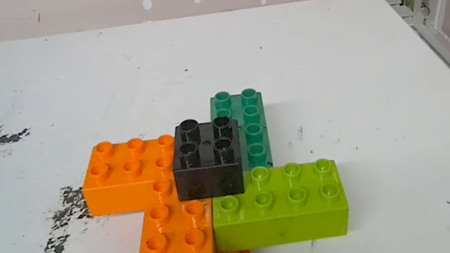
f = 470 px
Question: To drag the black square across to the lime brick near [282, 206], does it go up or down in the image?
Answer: Down

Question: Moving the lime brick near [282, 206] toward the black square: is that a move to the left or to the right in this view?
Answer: Left

